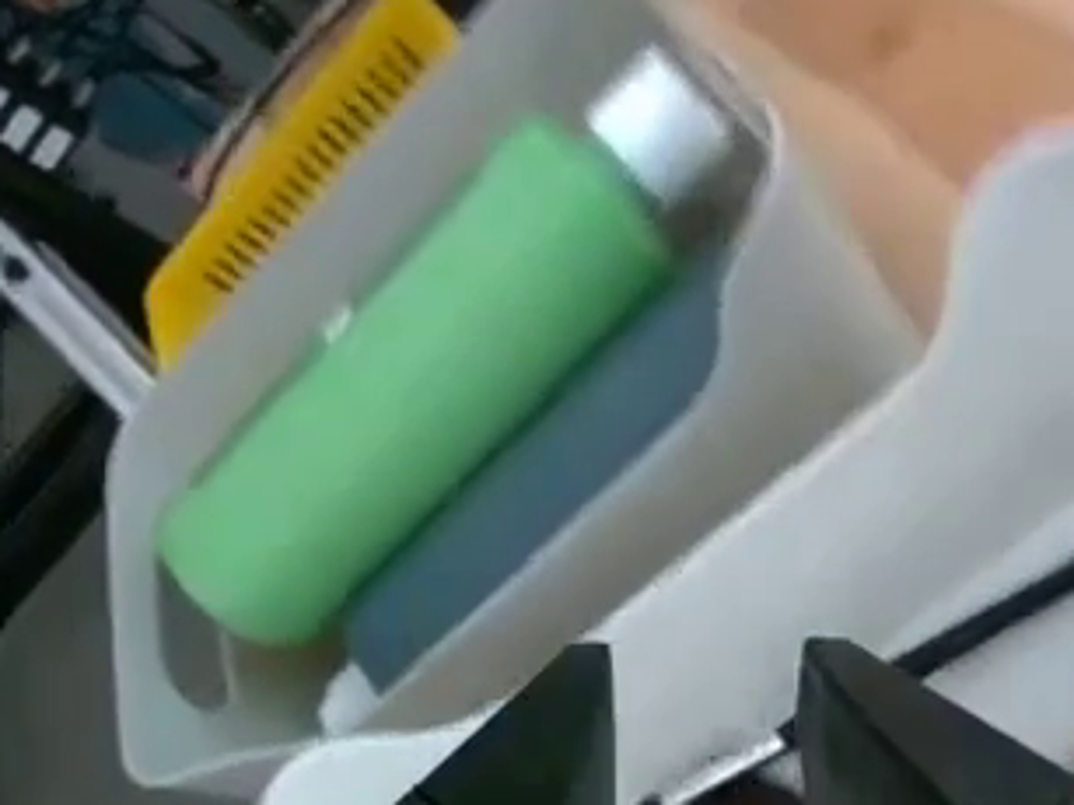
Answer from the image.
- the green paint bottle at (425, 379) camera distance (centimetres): 25.1
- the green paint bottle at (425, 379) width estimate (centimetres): 4.4
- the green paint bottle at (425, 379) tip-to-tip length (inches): 6.3
